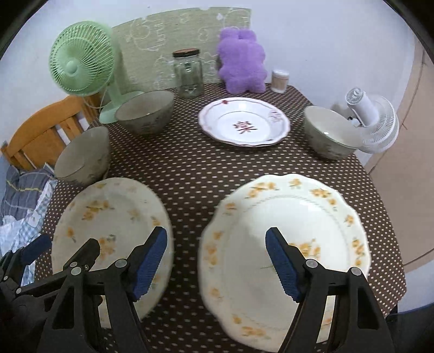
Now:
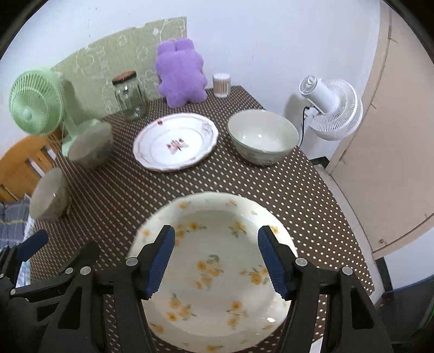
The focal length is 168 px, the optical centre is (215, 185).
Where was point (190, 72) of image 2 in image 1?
[253, 62]
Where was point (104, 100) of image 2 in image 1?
[154, 75]
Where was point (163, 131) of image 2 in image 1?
[228, 110]
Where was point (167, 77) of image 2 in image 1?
[230, 62]
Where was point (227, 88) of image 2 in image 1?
[284, 85]
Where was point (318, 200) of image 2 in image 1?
[371, 200]
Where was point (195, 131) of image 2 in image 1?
[262, 117]
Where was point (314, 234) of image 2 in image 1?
[369, 230]
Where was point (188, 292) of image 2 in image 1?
[266, 279]
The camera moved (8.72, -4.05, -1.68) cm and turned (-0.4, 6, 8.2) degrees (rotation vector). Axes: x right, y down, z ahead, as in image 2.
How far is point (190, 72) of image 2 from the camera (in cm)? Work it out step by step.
Same point in image 1: (253, 62)
Lens distortion: too large to triangulate
Depth ≈ 37.6 cm
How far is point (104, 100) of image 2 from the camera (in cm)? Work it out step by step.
Same point in image 1: (154, 75)
Lens distortion: too large to triangulate
Depth ≈ 42.8 cm
